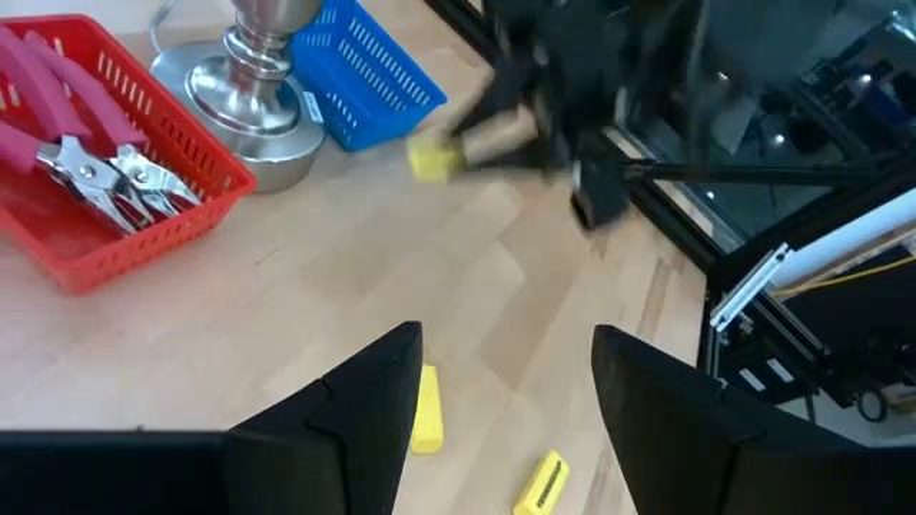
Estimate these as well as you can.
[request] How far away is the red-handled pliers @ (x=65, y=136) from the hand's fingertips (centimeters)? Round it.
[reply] 28 centimeters from the fingertips.
